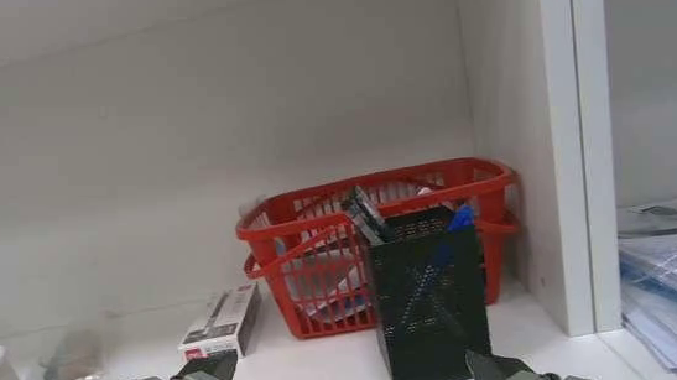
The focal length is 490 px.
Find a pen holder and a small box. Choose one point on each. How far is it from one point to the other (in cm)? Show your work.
Pen holder: at (427, 281), depth ≈ 31.6 cm
Small box: at (220, 328), depth ≈ 46.3 cm
Difference across the image ≈ 17.7 cm
Depth difference = 46.3 - 31.6 = 14.7 cm
Straight-line distance = √(difference across the image² + depth difference²) = √(17.7² + 14.7²) = 23.0 cm
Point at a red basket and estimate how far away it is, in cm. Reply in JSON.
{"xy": [306, 248], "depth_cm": 39.7}
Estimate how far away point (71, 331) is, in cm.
60.0
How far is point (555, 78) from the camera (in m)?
0.31
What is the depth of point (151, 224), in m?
0.60
